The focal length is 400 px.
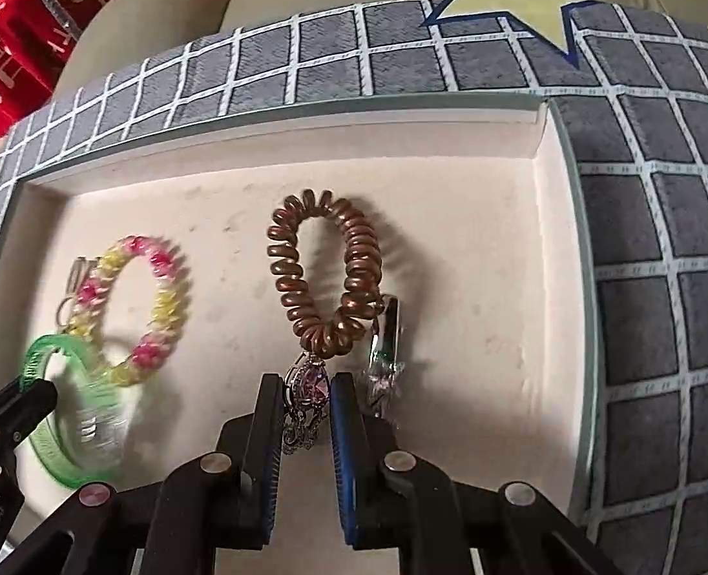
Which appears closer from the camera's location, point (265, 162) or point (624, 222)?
point (624, 222)

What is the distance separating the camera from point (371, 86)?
17.3 cm

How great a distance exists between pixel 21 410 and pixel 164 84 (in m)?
0.214

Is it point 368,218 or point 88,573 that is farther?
point 368,218

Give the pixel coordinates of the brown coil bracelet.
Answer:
(324, 272)

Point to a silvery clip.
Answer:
(389, 346)

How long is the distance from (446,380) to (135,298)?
139 mm

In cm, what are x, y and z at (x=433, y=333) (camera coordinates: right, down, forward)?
(2.7, 1.6, 13.3)

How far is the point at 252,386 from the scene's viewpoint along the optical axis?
14.0 cm

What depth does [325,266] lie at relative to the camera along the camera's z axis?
0.482 ft

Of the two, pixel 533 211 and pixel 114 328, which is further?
pixel 114 328

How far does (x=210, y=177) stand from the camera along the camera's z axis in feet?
0.568

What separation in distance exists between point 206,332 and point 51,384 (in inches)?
3.64

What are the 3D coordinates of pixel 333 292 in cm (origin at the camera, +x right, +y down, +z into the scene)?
(-0.8, 0.2, 14.3)

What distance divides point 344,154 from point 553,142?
8.2 cm

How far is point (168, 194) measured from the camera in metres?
0.178

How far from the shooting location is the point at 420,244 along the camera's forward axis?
14.2cm

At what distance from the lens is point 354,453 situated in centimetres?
7.9

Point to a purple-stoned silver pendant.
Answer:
(310, 388)

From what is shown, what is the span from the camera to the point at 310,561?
0.118m
